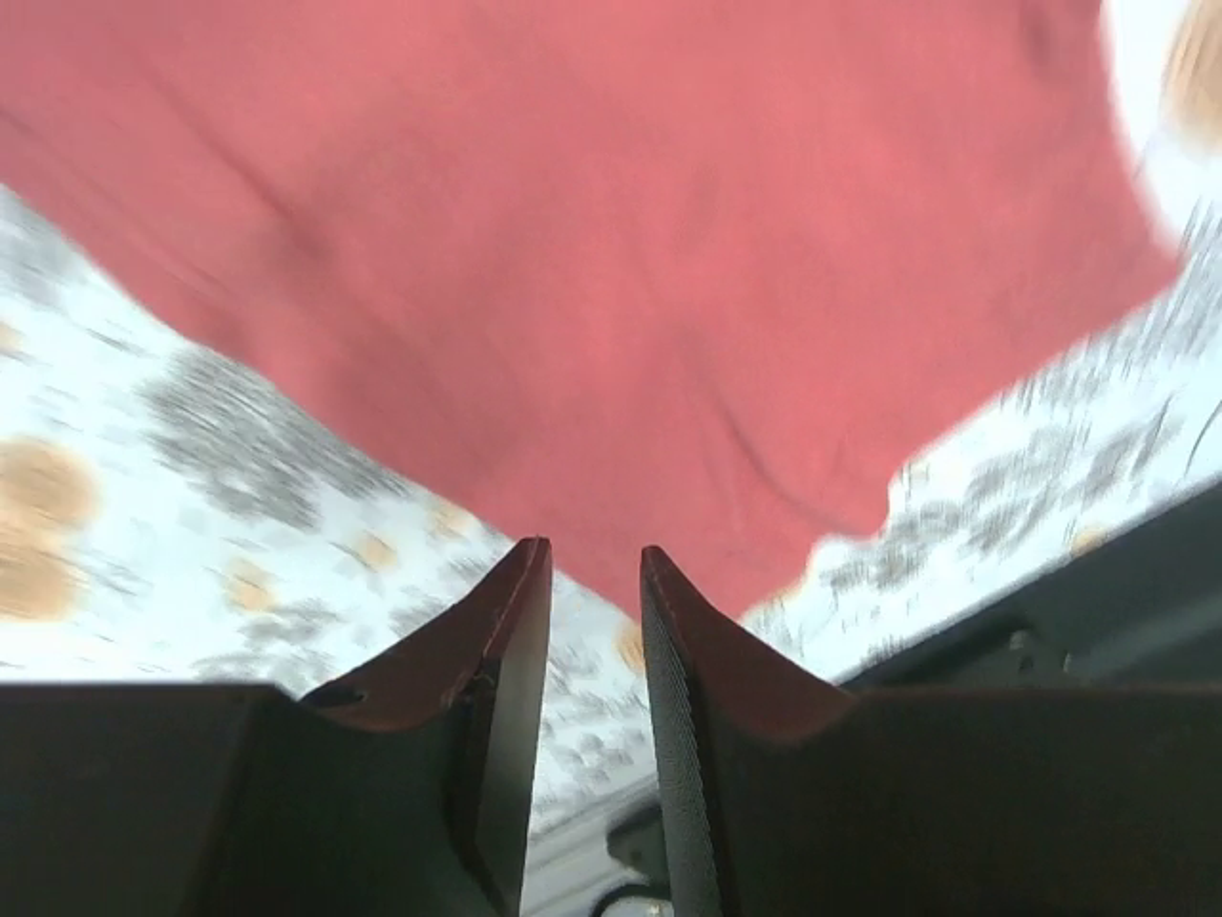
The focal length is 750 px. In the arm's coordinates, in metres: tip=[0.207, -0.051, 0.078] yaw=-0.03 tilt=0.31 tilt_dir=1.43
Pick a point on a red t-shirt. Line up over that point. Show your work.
Red t-shirt: at (638, 272)
Going straight down, the gripper lands at: (584, 406)
Gap right in the image ≈ 0.014 m
Gap up in the image ≈ 0.037 m
Image right, in the arm's axes = (cos(yaw), sin(yaw)) = (cos(-0.03), sin(-0.03)) = (1.000, -0.030)
Image up, in the arm's axes = (-sin(yaw), cos(yaw)) = (0.030, 1.000)
Move = gap right × image right + gap up × image up = 0.014 × (1.000, -0.030) + 0.037 × (0.030, 1.000) = (0.015, 0.037) m
Target = tip + move = (0.207, -0.051) + (0.015, 0.037) = (0.222, -0.014) m
Length of the move = √(0.015² + 0.037²) = 0.040 m
Lined up to begin with (within 0.02 m)? 0.040 ≥ 0.02, so no
